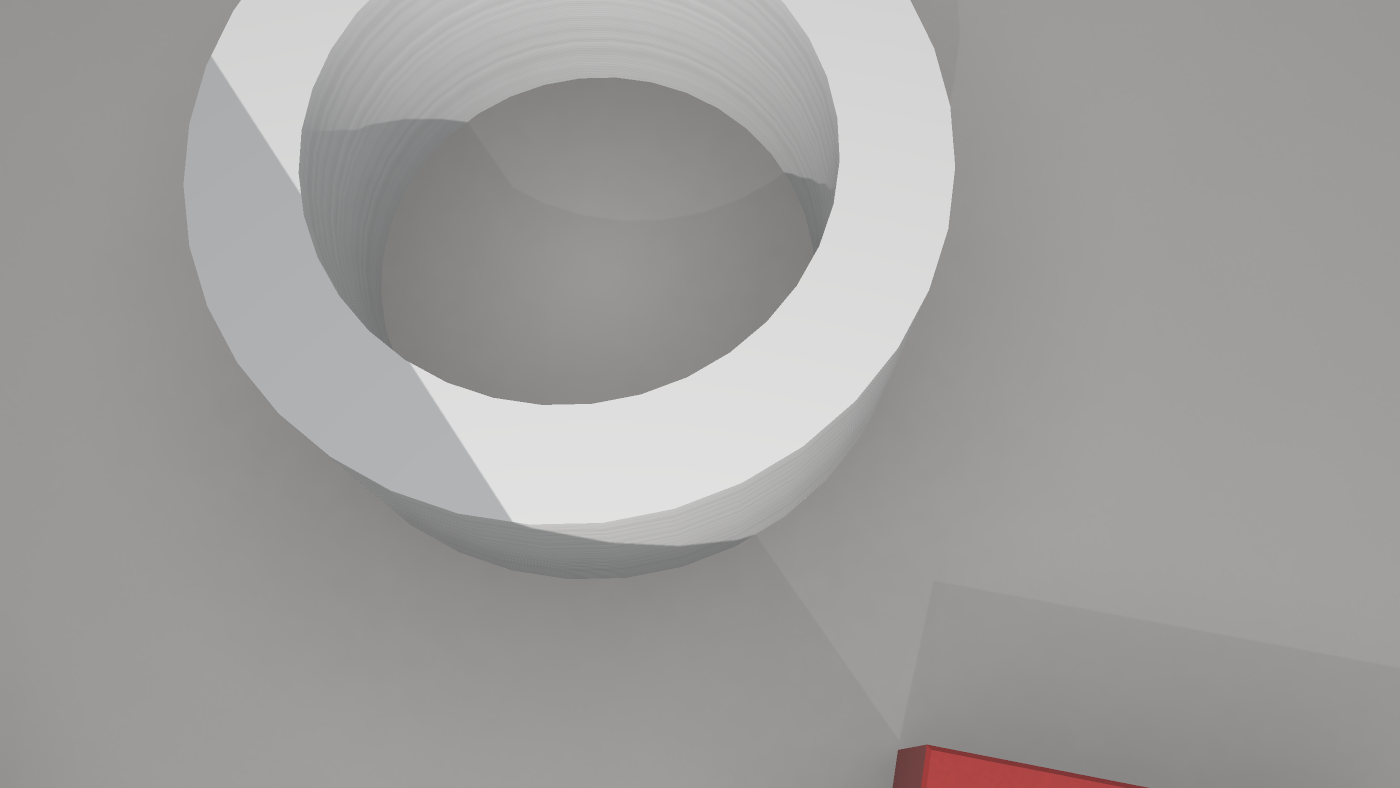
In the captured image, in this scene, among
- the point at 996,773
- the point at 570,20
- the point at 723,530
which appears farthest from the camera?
the point at 570,20

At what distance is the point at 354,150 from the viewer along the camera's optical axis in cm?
21.1

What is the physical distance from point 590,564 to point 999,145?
106mm

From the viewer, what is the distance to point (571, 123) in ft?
0.79

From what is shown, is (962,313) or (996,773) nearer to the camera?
(996,773)

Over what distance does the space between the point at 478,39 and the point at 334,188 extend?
0.124 feet

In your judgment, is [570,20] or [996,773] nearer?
[996,773]

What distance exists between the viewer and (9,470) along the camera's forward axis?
225mm

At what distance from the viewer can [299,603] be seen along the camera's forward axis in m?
0.22

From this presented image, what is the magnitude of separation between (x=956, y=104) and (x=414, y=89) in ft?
0.32

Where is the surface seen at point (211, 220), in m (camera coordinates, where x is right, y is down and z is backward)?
(-0.068, -0.024, -0.185)

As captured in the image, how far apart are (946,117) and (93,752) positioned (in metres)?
0.16

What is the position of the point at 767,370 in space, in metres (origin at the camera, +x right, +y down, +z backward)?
(0.009, -0.003, -0.178)

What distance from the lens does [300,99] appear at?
0.19m

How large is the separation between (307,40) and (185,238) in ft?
0.20

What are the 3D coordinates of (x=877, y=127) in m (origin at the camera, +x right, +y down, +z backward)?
(0.025, -0.038, -0.188)

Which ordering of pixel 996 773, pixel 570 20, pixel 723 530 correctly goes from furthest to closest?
pixel 570 20, pixel 723 530, pixel 996 773

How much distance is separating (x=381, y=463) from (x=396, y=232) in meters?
0.07

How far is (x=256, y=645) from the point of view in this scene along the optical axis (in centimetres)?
21.6

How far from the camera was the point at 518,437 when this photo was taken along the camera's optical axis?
176 millimetres

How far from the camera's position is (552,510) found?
0.567 feet

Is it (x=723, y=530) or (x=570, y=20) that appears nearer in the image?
(x=723, y=530)

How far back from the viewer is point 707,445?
6.90 inches
